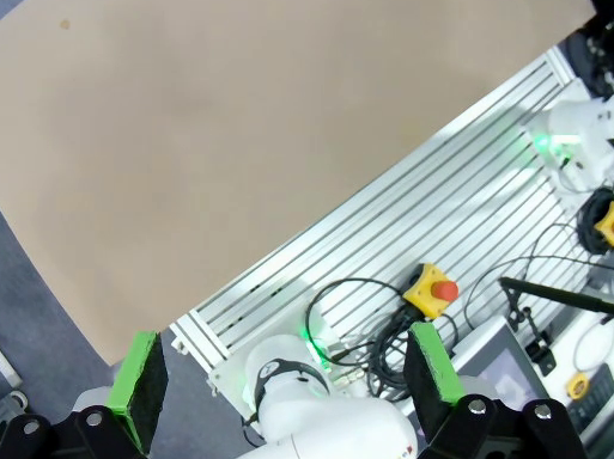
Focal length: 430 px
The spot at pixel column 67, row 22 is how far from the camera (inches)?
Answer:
23
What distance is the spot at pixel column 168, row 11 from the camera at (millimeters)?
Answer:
599
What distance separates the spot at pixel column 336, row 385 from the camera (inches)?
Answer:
32
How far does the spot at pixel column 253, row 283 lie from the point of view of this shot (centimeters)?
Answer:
79
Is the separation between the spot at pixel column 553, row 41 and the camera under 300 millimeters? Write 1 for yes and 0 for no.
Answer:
0
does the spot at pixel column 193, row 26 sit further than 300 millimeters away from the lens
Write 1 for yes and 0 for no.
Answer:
1
